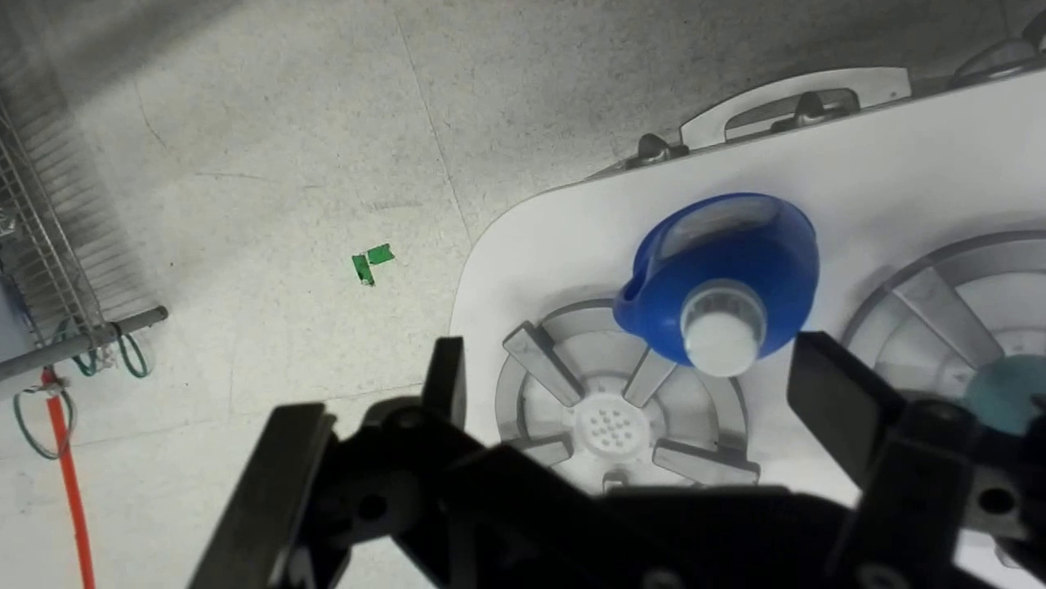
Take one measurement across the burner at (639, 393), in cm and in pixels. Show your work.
True size ≈ 12.8 cm
Edges: (495, 402), (739, 388)
Apparent size = √((739 - 495)² + (402 - 388)²) = 244 px
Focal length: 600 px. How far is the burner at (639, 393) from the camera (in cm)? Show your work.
Distance = focal length · true size / apparent size = 600 · 12.8 / 244 = 31.5 cm
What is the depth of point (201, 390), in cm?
107.3
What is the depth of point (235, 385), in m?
1.04
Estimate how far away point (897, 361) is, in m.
0.25
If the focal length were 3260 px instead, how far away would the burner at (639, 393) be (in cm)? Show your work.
Distance = focal length · true size / apparent size = 3260 · 12.8 / 244 = 171.0 cm
